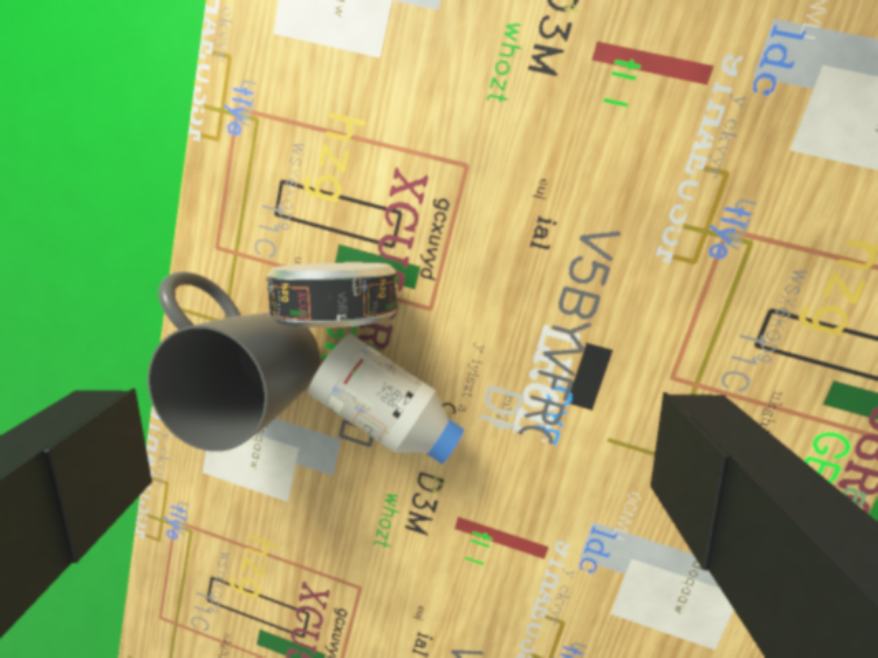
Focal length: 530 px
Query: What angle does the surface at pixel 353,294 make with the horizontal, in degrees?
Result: approximately 38°
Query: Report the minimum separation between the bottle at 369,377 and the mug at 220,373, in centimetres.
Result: approximately 0.7cm
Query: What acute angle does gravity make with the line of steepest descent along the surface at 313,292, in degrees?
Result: approximately 85°
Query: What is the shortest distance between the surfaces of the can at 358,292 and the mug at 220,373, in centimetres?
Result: approximately 0.8cm
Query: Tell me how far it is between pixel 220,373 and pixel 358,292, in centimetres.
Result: approximately 15.3cm
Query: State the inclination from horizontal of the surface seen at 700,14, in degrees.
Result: approximately 0°
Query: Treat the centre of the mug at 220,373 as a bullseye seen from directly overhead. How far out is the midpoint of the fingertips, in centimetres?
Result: approximately 18.2cm
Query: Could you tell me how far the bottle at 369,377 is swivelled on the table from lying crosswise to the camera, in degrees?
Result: approximately 32°
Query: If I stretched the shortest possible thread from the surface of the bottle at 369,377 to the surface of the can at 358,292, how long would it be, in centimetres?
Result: approximately 1.5cm
